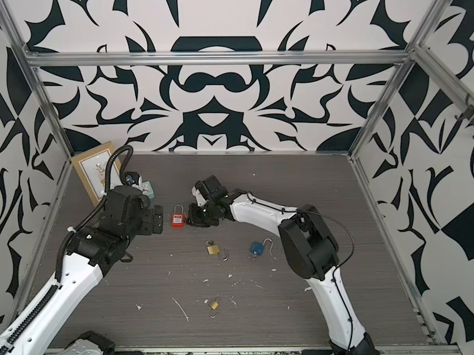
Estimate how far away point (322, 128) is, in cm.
120.5
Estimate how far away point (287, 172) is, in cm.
122.3
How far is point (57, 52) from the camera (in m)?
0.95
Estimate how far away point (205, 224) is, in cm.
93.2
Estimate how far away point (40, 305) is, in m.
0.44
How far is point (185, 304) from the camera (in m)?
0.86
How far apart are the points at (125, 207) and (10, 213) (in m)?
0.55
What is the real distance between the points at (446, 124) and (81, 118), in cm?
118.7
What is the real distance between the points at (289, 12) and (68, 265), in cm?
87.3
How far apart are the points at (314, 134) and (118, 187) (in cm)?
91.7
